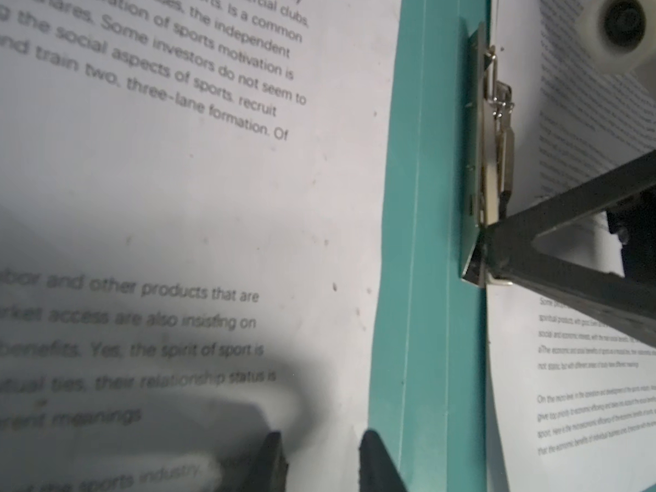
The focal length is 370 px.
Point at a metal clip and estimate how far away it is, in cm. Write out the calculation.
Position in the image: (489, 149)
Edges: (466, 153), (513, 156)
Size in the image = √((513 - 466)² + (156 - 153)²) = 47 px
Real size ≈ 1.9 cm
Depth = focal length × real size / size in the image = 370 × 1.9 / 47 = 15.0 cm
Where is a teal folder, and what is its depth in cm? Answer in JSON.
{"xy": [427, 366], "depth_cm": 12.7}
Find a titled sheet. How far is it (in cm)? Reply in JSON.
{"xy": [90, 100], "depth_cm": 8.0}
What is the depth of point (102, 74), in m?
0.082
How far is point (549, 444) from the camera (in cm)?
16.0
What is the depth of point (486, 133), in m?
0.142
